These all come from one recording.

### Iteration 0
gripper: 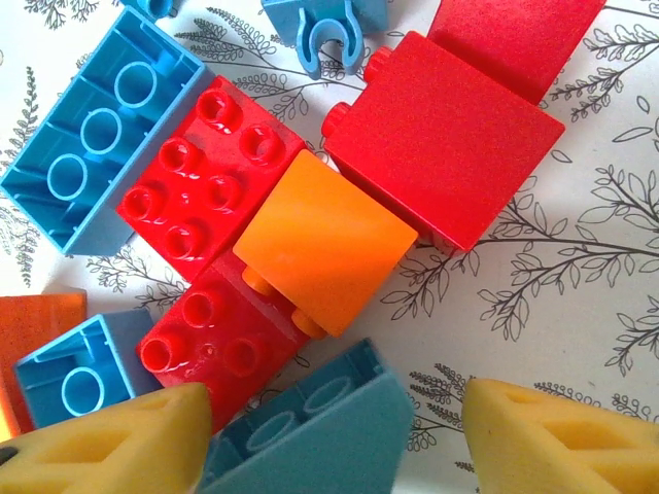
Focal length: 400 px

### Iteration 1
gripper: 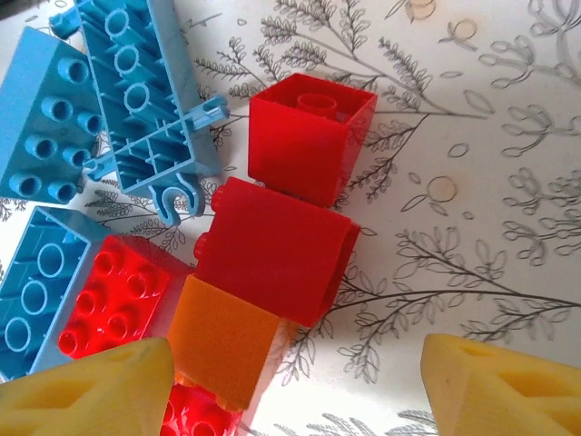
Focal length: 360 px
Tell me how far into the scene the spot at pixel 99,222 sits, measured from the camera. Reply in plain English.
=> From the look of it, the spot at pixel 99,222 is 0.156 m from the camera.
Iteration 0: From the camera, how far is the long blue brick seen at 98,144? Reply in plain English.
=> The long blue brick seen at 98,144 sits 0.112 m from the camera.
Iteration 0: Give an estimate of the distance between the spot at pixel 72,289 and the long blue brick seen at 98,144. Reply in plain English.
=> The estimated distance from the long blue brick seen at 98,144 to the spot at pixel 72,289 is 0.053 m.
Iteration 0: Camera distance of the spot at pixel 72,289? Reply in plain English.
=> The image puts the spot at pixel 72,289 at a depth of 0.134 m.
